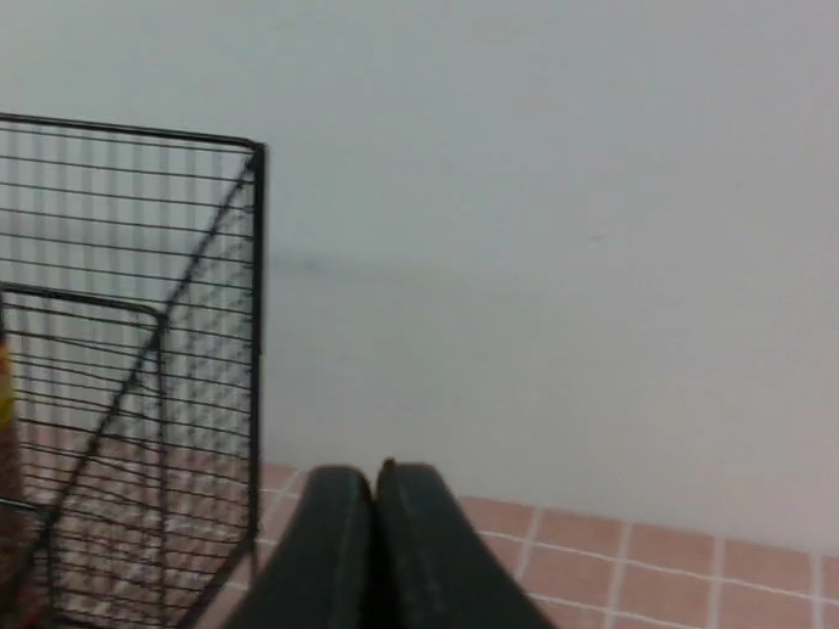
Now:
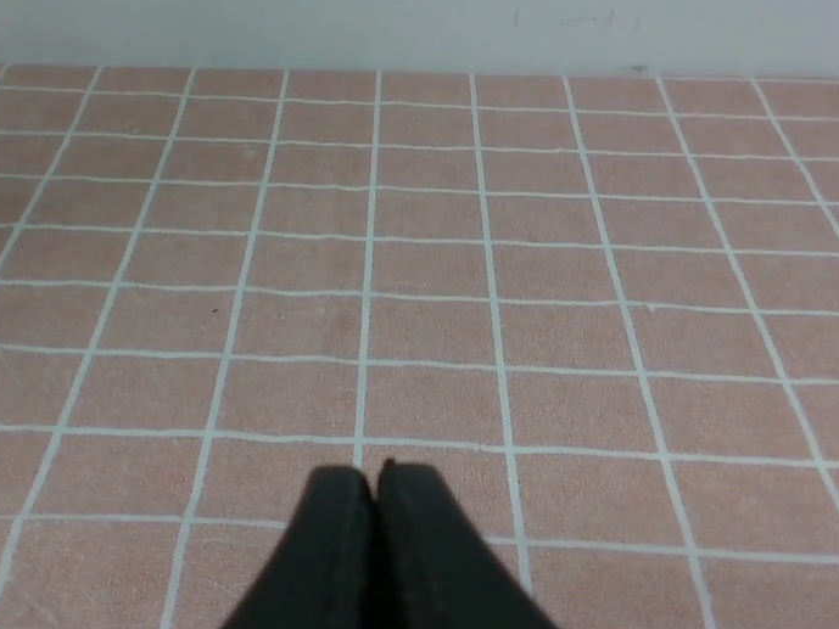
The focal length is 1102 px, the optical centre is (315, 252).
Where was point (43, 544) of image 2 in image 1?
out of view
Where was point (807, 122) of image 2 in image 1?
out of view
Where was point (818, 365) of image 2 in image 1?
out of view
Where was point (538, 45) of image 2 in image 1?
out of view
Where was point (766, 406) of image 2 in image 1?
out of view
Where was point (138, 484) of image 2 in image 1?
out of view
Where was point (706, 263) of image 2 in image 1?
out of view
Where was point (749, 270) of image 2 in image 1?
out of view
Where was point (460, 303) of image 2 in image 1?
out of view
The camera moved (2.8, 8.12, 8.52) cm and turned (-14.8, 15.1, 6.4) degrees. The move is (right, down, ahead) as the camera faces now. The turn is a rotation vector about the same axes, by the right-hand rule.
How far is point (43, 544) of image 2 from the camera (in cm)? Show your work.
Same point in image 1: out of view, so can't triangulate
Estimated depth ~ 36.4 cm
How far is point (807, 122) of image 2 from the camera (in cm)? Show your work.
Same point in image 1: out of view, so can't triangulate
Estimated depth ~ 62.3 cm
